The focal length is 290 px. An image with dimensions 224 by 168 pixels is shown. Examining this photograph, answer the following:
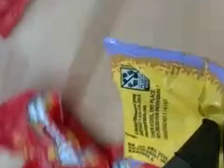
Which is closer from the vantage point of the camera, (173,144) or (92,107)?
(173,144)

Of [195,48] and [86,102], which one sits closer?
[195,48]

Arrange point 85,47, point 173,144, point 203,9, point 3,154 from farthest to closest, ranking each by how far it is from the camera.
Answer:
point 3,154, point 85,47, point 203,9, point 173,144

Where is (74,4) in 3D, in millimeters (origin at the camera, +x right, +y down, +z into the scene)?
(-21, -49, 187)

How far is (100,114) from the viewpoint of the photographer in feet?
0.70

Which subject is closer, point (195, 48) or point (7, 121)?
point (195, 48)

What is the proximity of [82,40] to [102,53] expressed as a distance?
0.02 m

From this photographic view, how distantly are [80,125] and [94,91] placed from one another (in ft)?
0.11

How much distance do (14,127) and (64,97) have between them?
0.04 metres

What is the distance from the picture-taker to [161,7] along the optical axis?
0.16m

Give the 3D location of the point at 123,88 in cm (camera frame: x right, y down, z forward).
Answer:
(0.5, 0.2, 12.2)

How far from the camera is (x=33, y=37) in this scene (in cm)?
21.3

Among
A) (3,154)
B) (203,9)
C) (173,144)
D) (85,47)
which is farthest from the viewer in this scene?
(3,154)

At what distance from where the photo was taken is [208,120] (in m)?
0.10

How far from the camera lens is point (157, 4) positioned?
16.1cm

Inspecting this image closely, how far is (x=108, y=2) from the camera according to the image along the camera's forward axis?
0.576ft

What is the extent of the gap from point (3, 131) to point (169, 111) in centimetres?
16.0

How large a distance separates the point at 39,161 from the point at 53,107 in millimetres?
48

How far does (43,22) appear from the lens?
20.4 centimetres

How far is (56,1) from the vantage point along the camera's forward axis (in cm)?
19.3

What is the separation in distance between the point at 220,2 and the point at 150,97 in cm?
7.0

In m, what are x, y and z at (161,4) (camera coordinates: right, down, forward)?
(0.027, -0.044, 0.160)

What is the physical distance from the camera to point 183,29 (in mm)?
160
